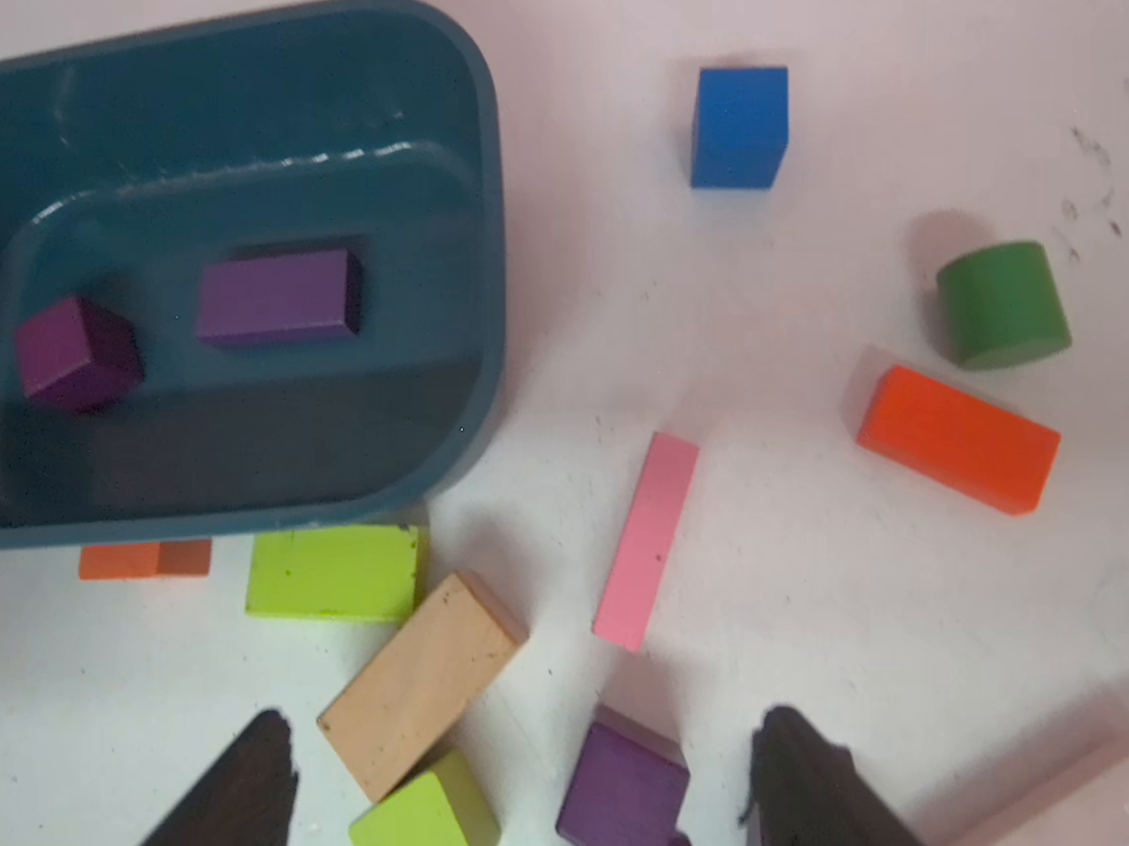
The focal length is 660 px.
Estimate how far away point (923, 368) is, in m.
0.229
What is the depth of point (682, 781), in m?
0.185
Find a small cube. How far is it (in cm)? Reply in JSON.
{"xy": [78, 351], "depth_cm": 25.0}
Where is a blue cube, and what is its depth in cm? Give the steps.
Position in the image: (740, 126)
Edge pixels: (693, 127), (788, 129)
Size in the image = √((788 − 693)² + (129 − 127)²) = 95 px
Actual size ≈ 3.2 cm
Distance from the camera = focal length × actual size ÷ size in the image = 660 × 3.2 ÷ 95 = 22.2 cm
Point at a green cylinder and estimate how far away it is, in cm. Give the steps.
Position in the image: (1002, 307)
Edge pixels: (982, 249), (1017, 365)
Size in the image = √((1017 − 982)² + (365 − 249)²) = 121 px
Actual size ≈ 3.6 cm
Distance from the camera = focal length × actual size ÷ size in the image = 660 × 3.6 ÷ 121 = 19.6 cm
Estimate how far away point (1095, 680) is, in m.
0.198
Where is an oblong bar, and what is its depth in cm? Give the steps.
Position in the image: (279, 297)
Edge pixels: (199, 305), (354, 291)
Size in the image = √((354 − 199)² + (305 − 291)²) = 156 px
Actual size ≈ 6.3 cm
Distance from the camera = focal length × actual size ÷ size in the image = 660 × 6.3 ÷ 156 = 26.7 cm
